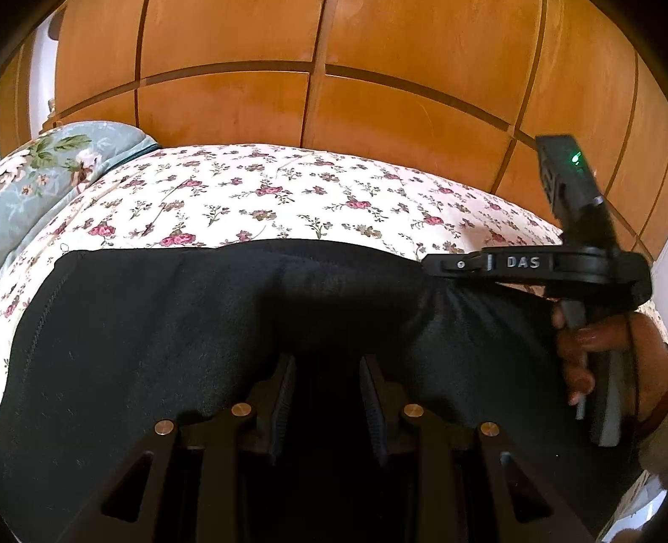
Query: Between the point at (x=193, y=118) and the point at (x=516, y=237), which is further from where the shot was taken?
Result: point at (x=193, y=118)
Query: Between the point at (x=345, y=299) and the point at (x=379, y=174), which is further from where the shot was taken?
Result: point at (x=379, y=174)
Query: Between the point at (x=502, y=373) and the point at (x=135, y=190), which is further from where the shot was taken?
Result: point at (x=135, y=190)
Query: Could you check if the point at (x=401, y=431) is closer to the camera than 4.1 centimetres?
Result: No.
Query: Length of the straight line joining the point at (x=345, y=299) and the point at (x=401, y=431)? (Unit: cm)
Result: 7.9
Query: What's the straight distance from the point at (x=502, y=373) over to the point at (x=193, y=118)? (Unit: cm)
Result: 57.8
